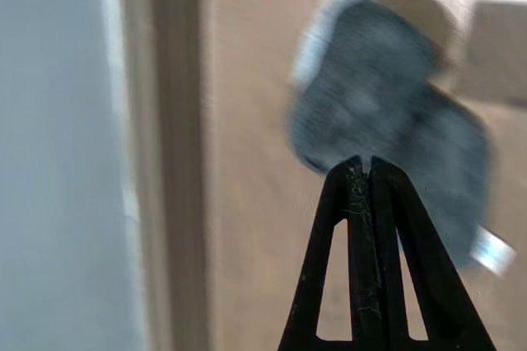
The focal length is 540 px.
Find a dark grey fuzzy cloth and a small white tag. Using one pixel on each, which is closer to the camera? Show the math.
Dark grey fuzzy cloth: at (369, 110), depth ≈ 26.3 cm
Small white tag: at (493, 252), depth ≈ 35.2 cm
Depths: 26.3 < 35.2
Closer to the camera: dark grey fuzzy cloth
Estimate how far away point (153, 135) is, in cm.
36.2
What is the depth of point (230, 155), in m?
0.405
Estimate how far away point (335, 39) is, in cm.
27.0
